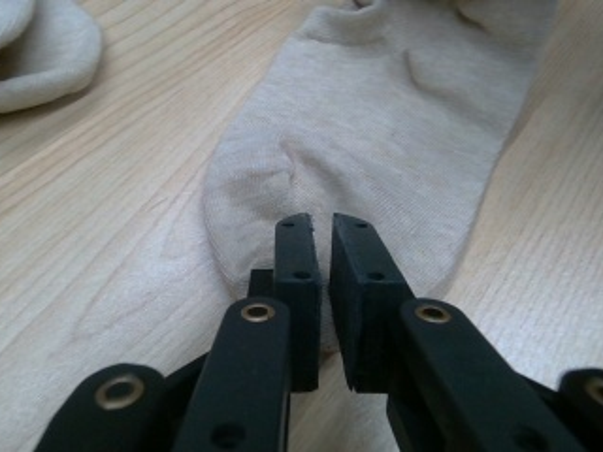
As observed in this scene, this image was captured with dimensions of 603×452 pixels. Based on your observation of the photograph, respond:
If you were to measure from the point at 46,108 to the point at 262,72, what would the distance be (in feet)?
0.254

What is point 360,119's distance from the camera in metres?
0.140

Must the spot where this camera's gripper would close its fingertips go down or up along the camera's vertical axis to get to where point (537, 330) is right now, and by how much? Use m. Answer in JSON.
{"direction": "down", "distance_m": 0.021}

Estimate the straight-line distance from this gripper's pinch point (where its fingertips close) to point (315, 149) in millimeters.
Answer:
36

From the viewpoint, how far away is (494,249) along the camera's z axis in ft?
0.403

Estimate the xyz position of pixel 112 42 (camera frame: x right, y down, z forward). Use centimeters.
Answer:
(-7.4, -7.1, 15.4)

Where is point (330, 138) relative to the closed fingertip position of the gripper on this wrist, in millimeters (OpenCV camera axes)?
(6, -36, 20)

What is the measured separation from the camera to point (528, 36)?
0.161 meters

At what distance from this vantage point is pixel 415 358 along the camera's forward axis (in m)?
0.063

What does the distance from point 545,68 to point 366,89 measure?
74 mm

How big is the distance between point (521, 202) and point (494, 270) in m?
0.027

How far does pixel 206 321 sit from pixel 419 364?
0.206ft

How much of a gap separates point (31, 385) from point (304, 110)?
11.3 centimetres

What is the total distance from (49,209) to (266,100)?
78 millimetres

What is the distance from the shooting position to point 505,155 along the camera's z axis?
140 mm

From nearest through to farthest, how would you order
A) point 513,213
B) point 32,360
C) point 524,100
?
point 32,360 < point 513,213 < point 524,100

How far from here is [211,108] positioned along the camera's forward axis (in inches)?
5.58

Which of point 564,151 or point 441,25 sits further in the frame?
point 441,25

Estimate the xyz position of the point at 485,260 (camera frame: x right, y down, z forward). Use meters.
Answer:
(0.053, 0.010, 0.121)

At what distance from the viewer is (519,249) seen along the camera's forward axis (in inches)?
4.87

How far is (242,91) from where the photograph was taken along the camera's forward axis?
0.481 feet

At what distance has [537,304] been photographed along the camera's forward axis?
11.6 centimetres

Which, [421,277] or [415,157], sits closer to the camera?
[421,277]

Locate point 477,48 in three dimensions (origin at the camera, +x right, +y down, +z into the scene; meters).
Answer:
(0.067, -0.068, 0.160)

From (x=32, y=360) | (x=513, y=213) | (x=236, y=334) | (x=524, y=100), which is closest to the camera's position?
(x=236, y=334)

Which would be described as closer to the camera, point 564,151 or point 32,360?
point 32,360

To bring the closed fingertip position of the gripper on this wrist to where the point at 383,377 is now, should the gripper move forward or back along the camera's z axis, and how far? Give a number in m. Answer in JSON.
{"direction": "back", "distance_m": 0.039}
